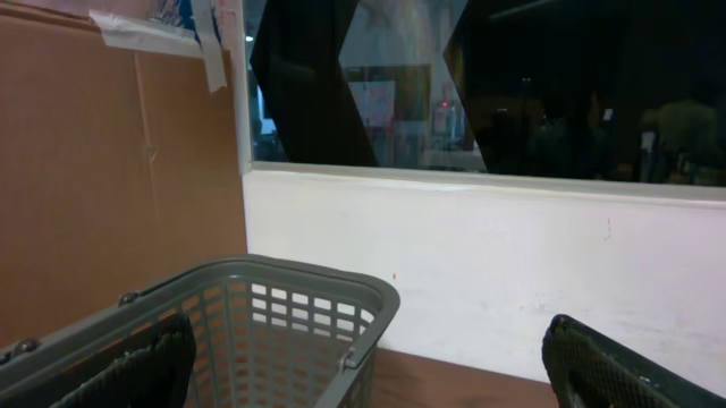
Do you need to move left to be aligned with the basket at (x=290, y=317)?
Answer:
yep
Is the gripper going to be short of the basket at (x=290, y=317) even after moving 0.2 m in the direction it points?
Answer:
yep
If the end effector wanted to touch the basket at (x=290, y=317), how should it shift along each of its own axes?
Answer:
left by 0.104 m, down by 0.296 m, forward by 0.321 m
